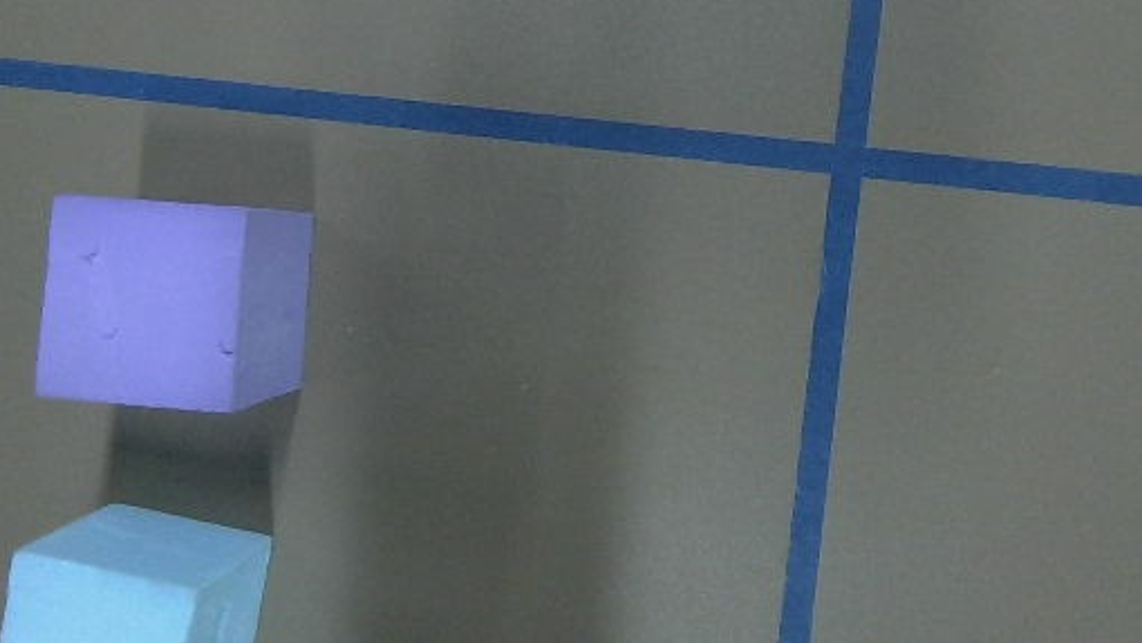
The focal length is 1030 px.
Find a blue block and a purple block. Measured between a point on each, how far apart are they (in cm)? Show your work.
Blue block: at (130, 612), depth ≈ 30.2 cm
Purple block: at (175, 301), depth ≈ 30.9 cm
Offset in the image plane ≈ 9.1 cm
Depth offset = 30.9 - 30.2 = 0.7 cm
Total distance = √(offset in the image plane² + depth offset²) = √(9.1² + 0.7²) = 9.1 cm
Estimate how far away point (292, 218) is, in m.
0.350
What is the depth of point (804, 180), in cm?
35.2
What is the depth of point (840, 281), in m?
0.349
